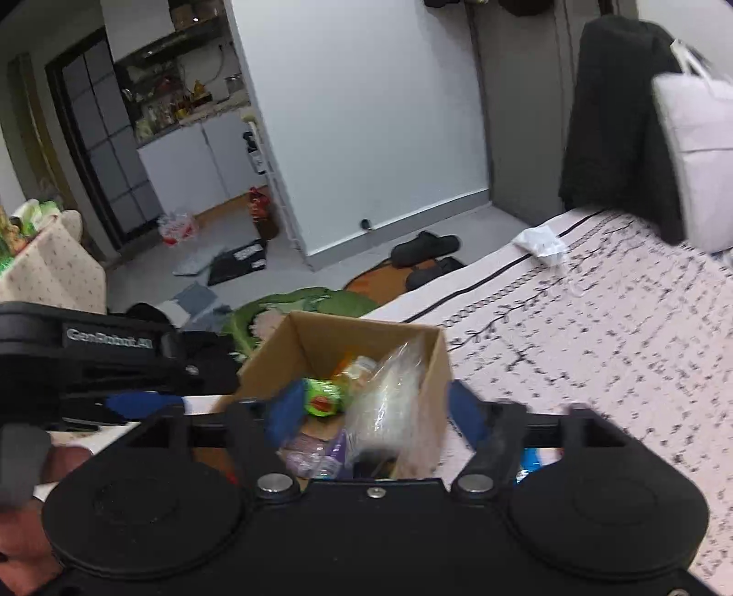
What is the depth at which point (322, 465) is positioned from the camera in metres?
0.231

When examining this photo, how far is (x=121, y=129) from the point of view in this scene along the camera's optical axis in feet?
6.315

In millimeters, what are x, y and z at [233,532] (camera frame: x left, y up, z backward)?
(23, -37, -42)

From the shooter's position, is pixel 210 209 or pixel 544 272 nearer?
pixel 544 272

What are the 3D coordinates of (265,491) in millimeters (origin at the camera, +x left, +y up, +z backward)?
(20, -34, -53)

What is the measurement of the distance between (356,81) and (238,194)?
1.466m

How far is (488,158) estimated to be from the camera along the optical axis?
144.0 cm

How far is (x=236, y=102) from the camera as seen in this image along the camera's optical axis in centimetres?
189.5

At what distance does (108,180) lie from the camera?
2.095m

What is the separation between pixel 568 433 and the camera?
0.069m

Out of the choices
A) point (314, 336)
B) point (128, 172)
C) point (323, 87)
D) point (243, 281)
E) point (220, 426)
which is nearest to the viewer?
point (220, 426)

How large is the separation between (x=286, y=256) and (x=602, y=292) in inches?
54.34

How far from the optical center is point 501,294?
0.398m

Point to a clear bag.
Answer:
(389, 403)

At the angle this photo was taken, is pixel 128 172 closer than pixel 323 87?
No

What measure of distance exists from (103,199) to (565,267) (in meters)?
3.246

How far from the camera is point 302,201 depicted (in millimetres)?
1239

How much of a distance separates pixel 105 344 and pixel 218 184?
2410 millimetres
